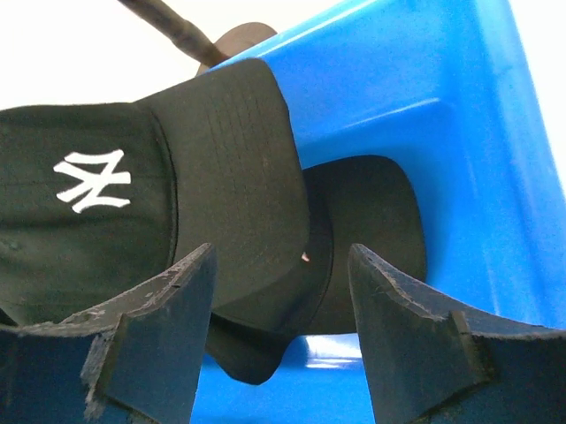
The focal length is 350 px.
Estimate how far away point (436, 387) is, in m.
0.067
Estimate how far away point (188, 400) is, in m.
0.106
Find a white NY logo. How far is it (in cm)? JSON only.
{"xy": [93, 183], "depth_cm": 18.6}
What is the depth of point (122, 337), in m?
0.063
